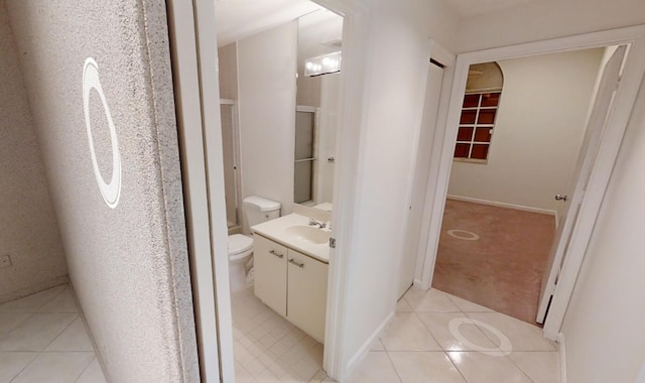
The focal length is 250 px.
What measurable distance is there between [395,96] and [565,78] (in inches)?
184

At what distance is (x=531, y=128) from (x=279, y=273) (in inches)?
202

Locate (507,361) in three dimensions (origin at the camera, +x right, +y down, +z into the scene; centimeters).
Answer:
(124, 114, 170)

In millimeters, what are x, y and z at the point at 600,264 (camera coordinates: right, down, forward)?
(1562, 411, 1428)

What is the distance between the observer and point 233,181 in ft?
10.00

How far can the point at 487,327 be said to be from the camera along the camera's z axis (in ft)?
6.55

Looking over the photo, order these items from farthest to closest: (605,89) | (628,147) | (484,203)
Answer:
(484,203)
(605,89)
(628,147)

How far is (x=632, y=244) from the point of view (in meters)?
1.11

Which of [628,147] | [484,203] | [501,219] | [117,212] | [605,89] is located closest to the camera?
[117,212]

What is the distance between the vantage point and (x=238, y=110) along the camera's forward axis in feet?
8.99

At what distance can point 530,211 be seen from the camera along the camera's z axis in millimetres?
4730

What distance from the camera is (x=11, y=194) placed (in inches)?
57.5

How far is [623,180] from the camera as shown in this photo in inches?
55.7

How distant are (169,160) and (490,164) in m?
5.91

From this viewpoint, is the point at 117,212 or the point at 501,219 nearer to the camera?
the point at 117,212

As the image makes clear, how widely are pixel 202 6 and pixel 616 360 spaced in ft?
5.79

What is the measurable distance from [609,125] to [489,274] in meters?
1.76

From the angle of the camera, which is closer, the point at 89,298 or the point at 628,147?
the point at 89,298

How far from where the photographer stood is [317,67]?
6.73 ft

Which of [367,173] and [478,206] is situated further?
[478,206]

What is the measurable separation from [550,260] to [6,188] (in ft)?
12.5

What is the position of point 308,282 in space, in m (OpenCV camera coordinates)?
(-0.09, 0.60, 1.66)

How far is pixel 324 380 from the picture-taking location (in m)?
1.53
